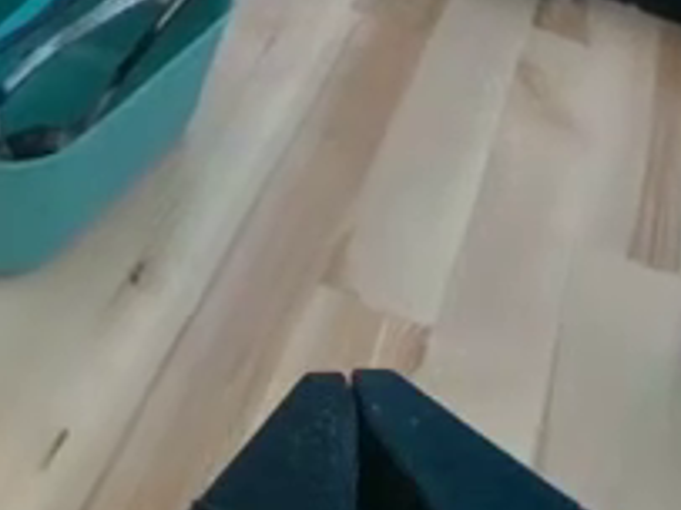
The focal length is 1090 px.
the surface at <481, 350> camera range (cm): 39
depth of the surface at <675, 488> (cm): 37
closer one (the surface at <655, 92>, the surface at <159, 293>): surface at <159, 293>
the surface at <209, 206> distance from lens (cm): 41
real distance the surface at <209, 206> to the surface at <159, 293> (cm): 5
